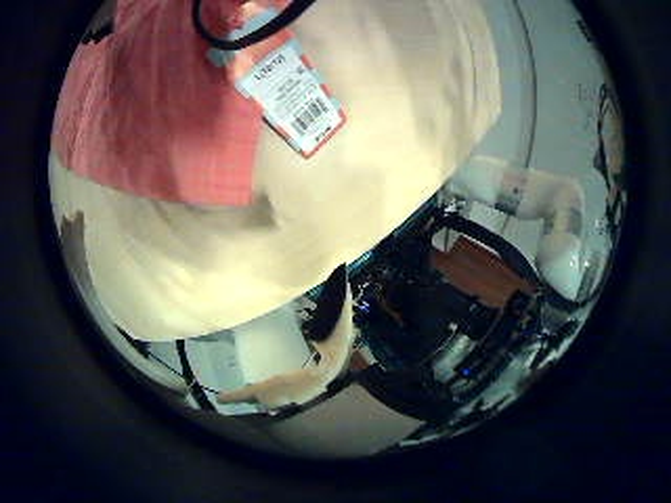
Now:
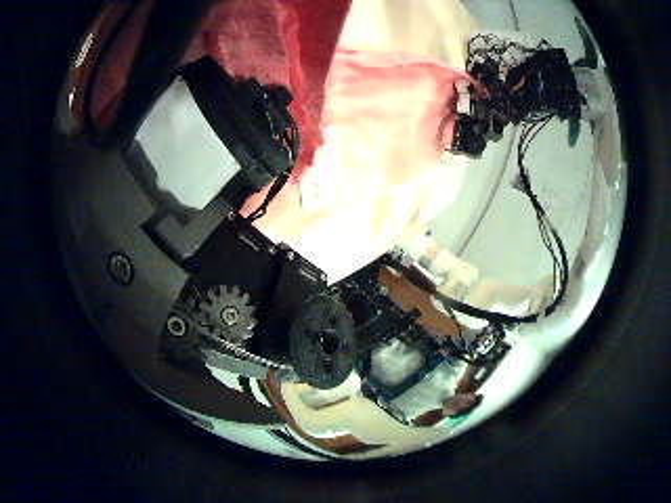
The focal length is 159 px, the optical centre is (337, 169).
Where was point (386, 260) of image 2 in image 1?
[435, 222]
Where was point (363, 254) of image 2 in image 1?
[390, 197]
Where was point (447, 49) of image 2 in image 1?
out of view
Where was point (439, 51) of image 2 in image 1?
out of view
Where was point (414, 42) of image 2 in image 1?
out of view
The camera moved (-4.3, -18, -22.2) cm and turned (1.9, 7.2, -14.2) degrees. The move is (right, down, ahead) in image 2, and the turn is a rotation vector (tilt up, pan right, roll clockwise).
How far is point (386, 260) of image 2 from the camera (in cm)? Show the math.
In image 1: (435, 222)
Lens distortion: too large to triangulate
Estimated depth: about 54.5 cm
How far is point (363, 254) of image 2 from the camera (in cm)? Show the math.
In image 1: (390, 197)
Lens distortion: too large to triangulate
Estimated depth: about 38.5 cm
